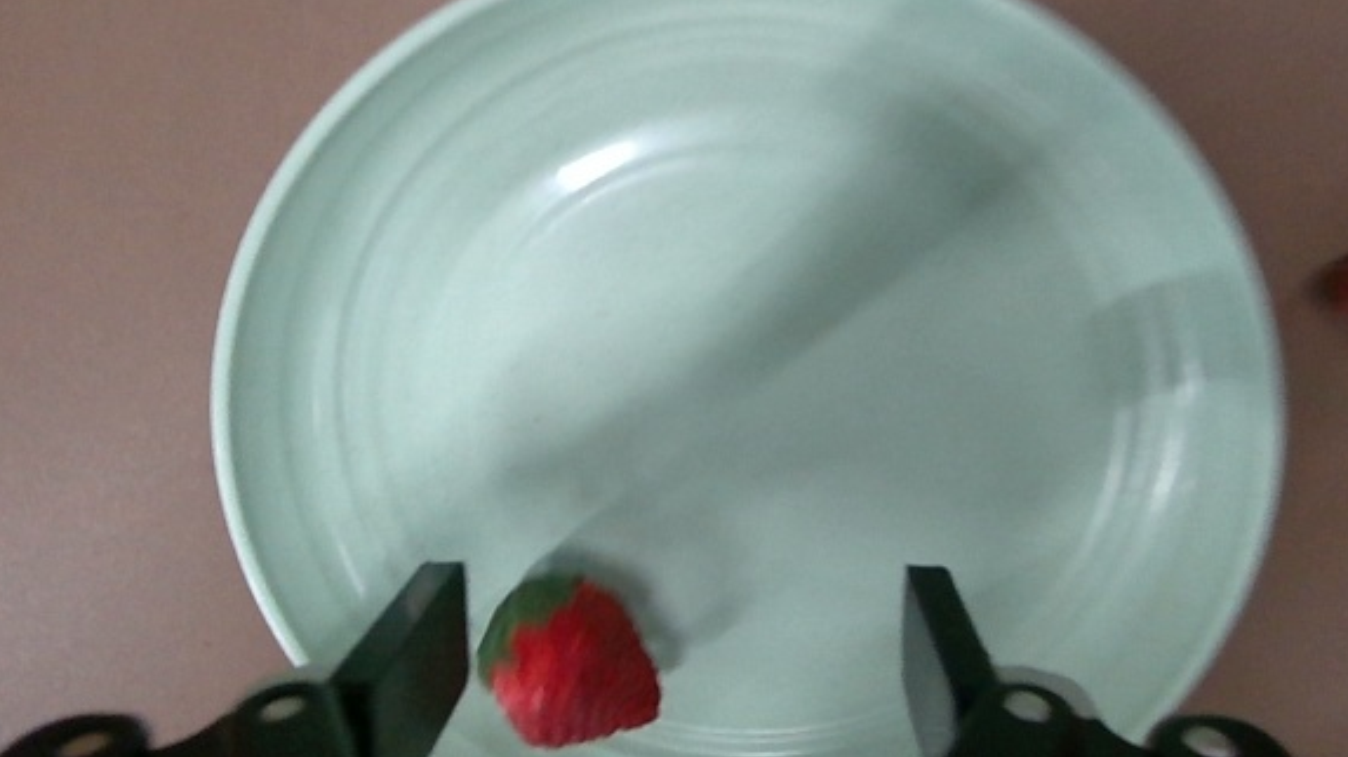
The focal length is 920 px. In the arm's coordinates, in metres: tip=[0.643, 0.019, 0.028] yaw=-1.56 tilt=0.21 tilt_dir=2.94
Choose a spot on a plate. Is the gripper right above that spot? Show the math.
Plate: pixel (732, 269)
Spot straight below the gripper: (701, 504)
Error right in the picture ≈ 0.008 m
Error up in the picture ≈ 0.052 m
Picture right, in the arm's axes = (cos(yaw), sin(yaw)) = (cos(-1.56), sin(-1.56)) = (0.011, -1.000)
Picture up, in the arm's axes = (-sin(yaw), cos(yaw)) = (1.000, 0.011)
Move = error right × picture right + error up × picture up = 0.008 × (0.011, -1.000) + 0.052 × (1.000, 0.011) = (0.052, -0.007) m
New position = tip + move = (0.643, 0.019) + (0.052, -0.007) = (0.695, 0.012) m
Length of the move = √(0.052² + (-0.007)²) = 0.052 m
Lined up (within 0.02 m)? 0.052 ≥ 0.02, so no
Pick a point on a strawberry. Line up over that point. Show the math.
Strawberry: pixel (565, 666)
Spot straight below the gripper: (701, 504)
Error right in the picture ≈ -0.026 m
Error up in the picture ≈ -0.025 m
Picture right, in the arm's axes = (cos(yaw), sin(yaw)) = (cos(-1.56), sin(-1.56)) = (0.011, -1.000)
Picture up, in the arm's axes = (-sin(yaw), cos(yaw)) = (1.000, 0.011)
Move = error right × picture right + error up × picture up = -0.026 × (0.011, -1.000) + (-0.025) × (1.000, 0.011) = (-0.025, 0.026) m
New position = tip + move = (0.643, 0.019) + (-0.025, 0.026) = (0.618, 0.045) m
Length of the move = √((-0.025)² + 0.026²) = 0.036 m
Lined up to begin with (within 0.02 m)? 0.036 ≥ 0.02, so no
